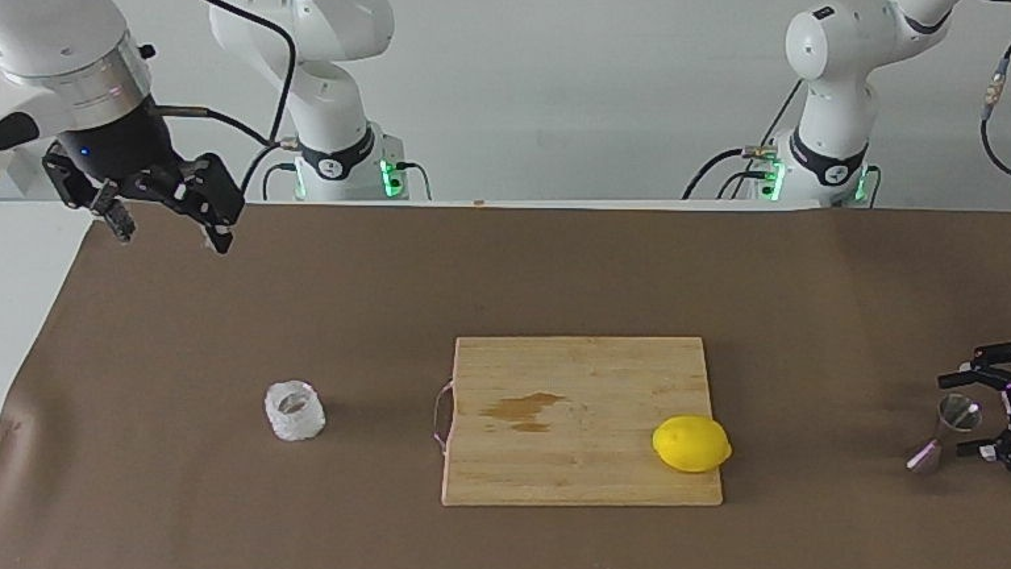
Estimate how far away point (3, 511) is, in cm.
94.2
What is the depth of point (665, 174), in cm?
202.4
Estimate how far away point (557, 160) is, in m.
1.99
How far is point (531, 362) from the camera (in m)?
1.06
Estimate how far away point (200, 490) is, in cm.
96.3
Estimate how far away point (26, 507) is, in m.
0.94
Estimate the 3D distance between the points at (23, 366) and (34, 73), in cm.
67.4
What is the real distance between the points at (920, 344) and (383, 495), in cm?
73.6
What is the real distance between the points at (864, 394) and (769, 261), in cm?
25.4
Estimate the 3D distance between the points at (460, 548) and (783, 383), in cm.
46.8
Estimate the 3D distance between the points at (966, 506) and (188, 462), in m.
0.94
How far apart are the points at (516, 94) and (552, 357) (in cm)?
97.7
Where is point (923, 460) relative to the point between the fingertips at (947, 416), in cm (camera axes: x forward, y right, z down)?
6.5, 0.2, 5.8
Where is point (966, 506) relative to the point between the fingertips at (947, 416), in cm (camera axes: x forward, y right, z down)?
3.8, 4.1, 10.9
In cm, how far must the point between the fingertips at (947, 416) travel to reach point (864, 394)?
13.7
